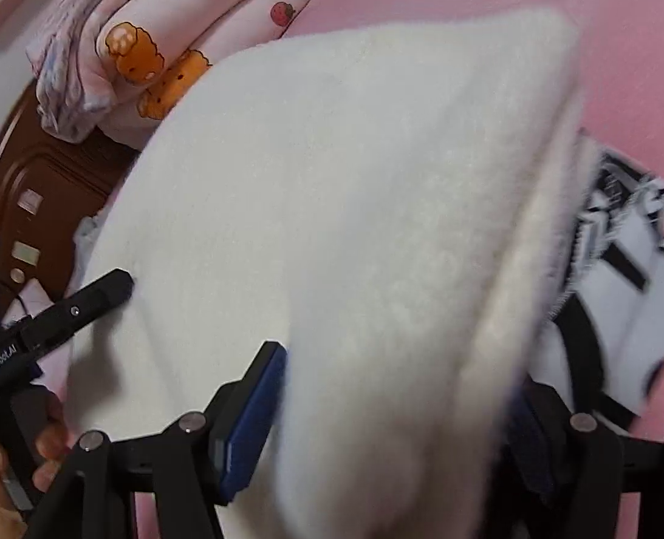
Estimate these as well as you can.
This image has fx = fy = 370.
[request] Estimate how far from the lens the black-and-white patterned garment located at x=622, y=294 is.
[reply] 79 millimetres
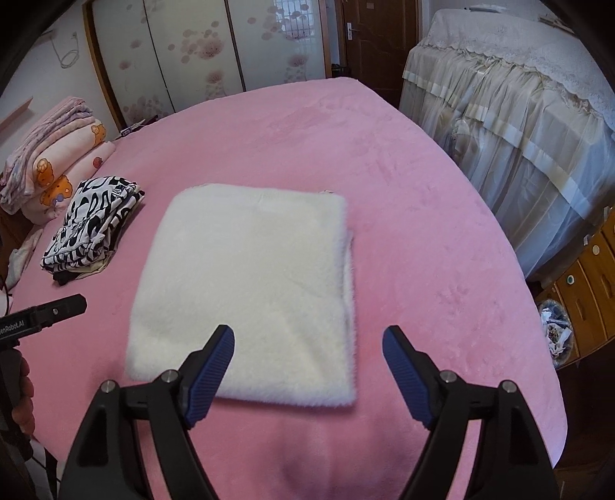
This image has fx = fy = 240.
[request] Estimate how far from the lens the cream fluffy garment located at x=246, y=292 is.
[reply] 244 millimetres
